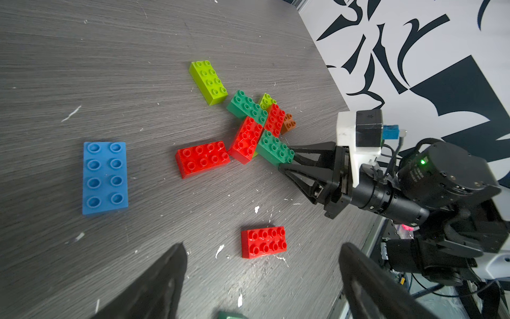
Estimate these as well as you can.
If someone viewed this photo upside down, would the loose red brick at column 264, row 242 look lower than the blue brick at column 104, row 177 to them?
no
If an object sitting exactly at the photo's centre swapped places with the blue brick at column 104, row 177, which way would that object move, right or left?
left
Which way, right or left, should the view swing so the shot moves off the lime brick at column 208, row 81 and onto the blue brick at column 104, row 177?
left
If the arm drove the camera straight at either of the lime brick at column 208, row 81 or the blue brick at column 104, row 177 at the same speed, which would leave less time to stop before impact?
the blue brick
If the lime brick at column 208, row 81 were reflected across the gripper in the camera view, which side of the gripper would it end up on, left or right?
right
